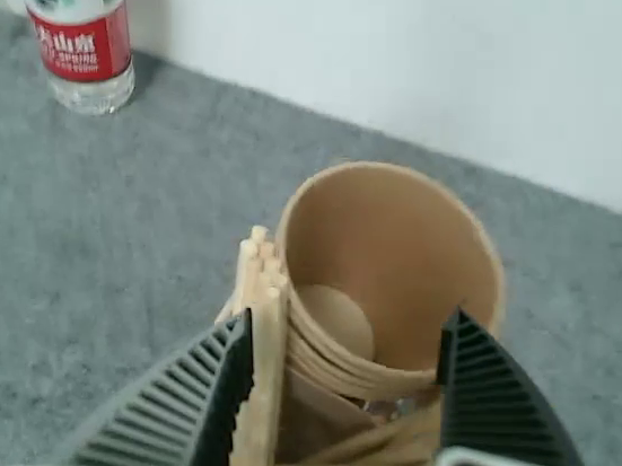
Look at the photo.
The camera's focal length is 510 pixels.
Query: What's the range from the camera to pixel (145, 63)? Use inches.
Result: 14.3
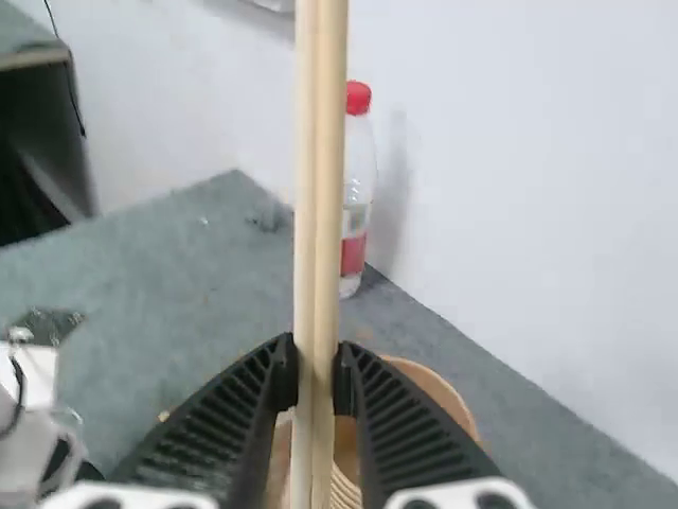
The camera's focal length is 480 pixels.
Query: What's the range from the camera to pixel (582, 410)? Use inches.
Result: 17.5
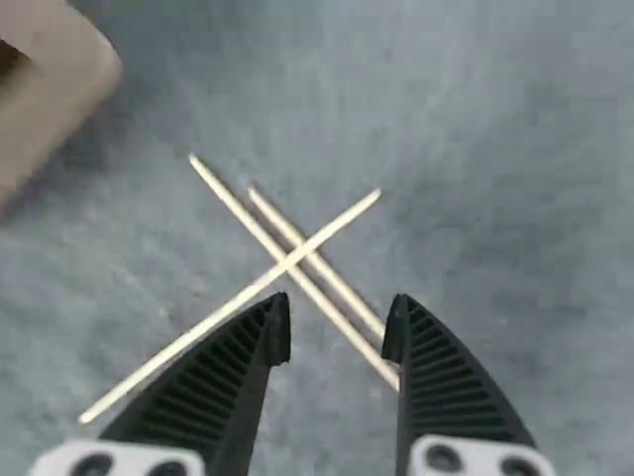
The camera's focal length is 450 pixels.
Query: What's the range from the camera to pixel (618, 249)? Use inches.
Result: 10.3
